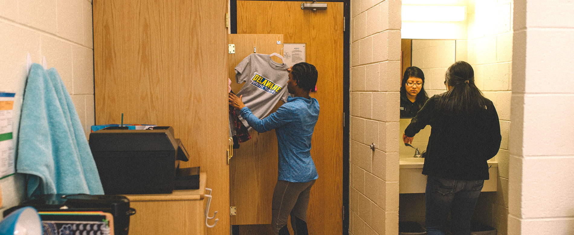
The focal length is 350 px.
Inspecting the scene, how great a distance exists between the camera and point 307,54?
2900 mm

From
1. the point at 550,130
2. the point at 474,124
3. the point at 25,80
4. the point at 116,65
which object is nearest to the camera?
the point at 25,80

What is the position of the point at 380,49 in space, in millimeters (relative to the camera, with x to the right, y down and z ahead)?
(596, -429, 2244)

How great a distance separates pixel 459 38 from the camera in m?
2.91

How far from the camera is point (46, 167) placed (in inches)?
39.6

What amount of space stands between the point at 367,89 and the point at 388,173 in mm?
628

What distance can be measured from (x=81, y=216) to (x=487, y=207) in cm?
287

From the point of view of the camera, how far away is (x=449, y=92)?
2.24 meters

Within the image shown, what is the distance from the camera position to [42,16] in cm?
116

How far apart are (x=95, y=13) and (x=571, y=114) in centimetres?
199

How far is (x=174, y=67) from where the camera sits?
1712mm

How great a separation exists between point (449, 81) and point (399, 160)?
2.44 ft

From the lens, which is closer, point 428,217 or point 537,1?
point 537,1

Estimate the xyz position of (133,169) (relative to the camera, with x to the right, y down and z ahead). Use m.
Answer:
(-0.59, 0.20, 1.37)

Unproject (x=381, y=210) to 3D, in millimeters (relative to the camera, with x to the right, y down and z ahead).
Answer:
(608, 598, 2268)

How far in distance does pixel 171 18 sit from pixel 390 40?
1269 mm

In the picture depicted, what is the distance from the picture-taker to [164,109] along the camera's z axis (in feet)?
5.63

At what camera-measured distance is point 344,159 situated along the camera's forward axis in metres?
3.01

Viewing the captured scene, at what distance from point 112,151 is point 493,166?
260cm

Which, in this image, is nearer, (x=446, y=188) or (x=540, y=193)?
(x=540, y=193)

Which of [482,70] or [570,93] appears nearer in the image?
[570,93]

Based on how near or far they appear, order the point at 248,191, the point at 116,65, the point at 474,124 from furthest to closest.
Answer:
the point at 248,191 > the point at 474,124 > the point at 116,65

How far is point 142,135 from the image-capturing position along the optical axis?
1368 mm
